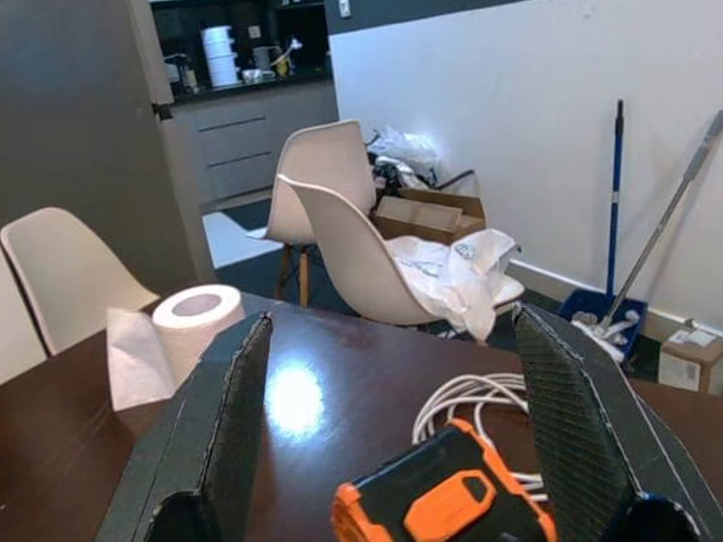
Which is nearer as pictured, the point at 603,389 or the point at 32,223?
the point at 603,389

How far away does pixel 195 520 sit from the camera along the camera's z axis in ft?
0.22

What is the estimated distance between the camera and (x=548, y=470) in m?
0.10

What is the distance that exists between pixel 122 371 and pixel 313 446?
9.35 inches

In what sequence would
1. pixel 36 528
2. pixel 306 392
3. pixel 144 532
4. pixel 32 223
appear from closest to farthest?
1. pixel 144 532
2. pixel 36 528
3. pixel 306 392
4. pixel 32 223

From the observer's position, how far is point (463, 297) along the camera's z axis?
104.9 cm

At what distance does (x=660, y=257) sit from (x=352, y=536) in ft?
4.70

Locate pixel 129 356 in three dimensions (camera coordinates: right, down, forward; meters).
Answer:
(-0.239, 0.088, 0.554)

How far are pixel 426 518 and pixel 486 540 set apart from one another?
3.0 centimetres

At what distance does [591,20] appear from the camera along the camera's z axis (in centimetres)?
140.7

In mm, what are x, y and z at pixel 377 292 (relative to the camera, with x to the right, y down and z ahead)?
(33, 41, 1102)

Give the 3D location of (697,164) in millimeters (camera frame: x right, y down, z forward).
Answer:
(805, -257, 1300)

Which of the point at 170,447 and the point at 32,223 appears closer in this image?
the point at 170,447

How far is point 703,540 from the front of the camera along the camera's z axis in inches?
2.51

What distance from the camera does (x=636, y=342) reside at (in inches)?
59.30

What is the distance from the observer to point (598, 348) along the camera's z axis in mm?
89

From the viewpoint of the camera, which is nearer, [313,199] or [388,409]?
[388,409]

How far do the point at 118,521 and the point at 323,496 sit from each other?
35.4 cm

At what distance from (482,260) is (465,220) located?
1.674 ft

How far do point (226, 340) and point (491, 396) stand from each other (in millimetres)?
389

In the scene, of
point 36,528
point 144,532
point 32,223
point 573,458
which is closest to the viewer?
point 144,532

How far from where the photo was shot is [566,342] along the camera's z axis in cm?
9.1

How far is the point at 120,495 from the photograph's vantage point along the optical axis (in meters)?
0.07
